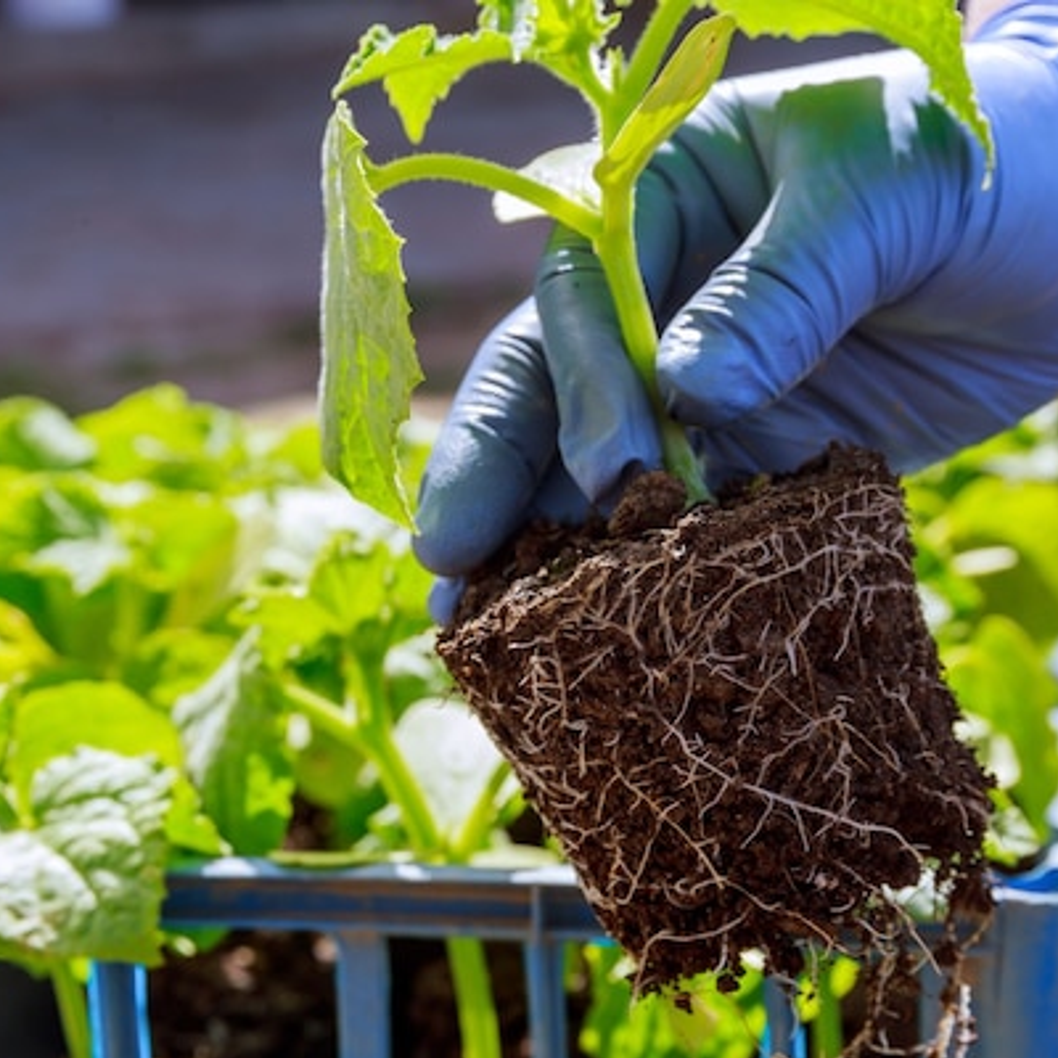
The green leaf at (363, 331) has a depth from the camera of 55.4 centimeters.
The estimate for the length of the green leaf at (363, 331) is 6.7 centimeters.
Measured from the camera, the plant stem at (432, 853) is 71.7 centimeters away.
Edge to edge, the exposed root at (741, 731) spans 7.4 centimeters.
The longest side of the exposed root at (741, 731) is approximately 10.8 centimeters.
